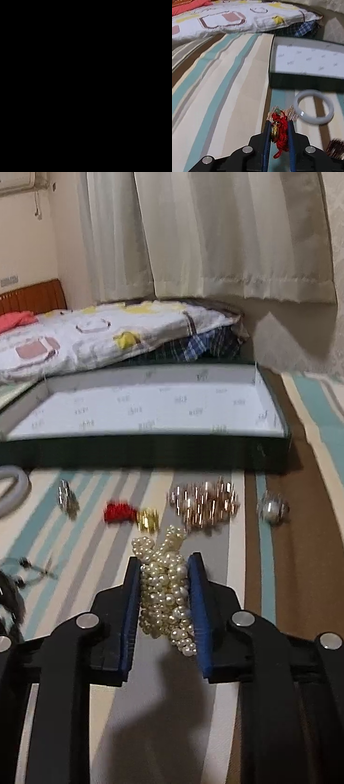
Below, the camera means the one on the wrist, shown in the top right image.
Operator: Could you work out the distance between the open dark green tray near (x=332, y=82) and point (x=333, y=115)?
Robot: Roughly 0.063 m
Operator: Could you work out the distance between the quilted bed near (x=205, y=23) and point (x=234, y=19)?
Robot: Roughly 0.170 m
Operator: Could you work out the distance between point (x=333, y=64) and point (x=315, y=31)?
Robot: Roughly 0.873 m
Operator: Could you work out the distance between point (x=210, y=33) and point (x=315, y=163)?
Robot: Roughly 0.627 m
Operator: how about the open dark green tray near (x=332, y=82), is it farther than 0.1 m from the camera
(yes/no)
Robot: Yes
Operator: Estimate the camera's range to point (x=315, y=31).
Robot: Roughly 1.009 m
